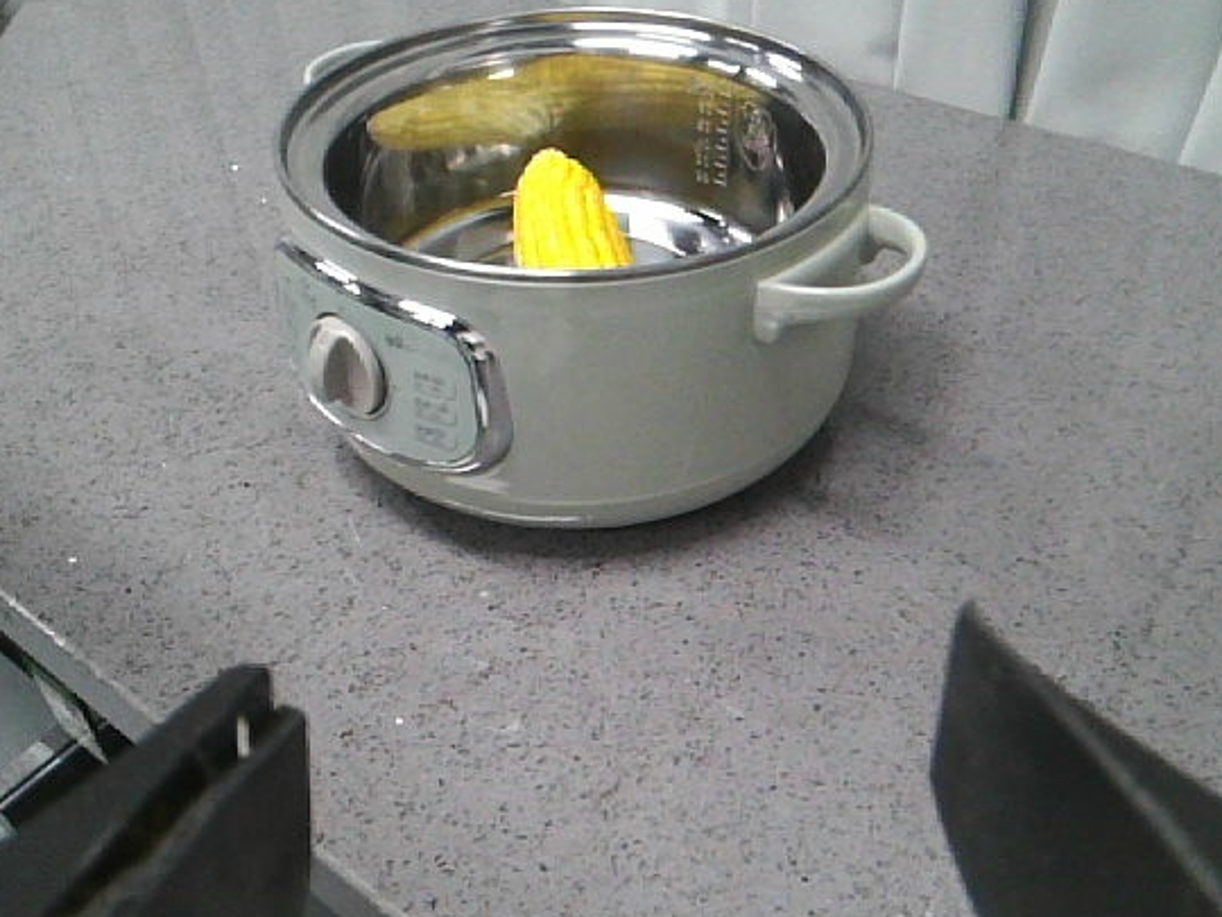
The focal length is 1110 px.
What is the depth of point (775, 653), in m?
0.414
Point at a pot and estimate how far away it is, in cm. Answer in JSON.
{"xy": [627, 395], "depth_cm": 39.3}
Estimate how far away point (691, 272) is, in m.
0.371
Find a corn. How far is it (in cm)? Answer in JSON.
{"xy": [566, 229], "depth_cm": 46.6}
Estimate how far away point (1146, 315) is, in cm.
57.8
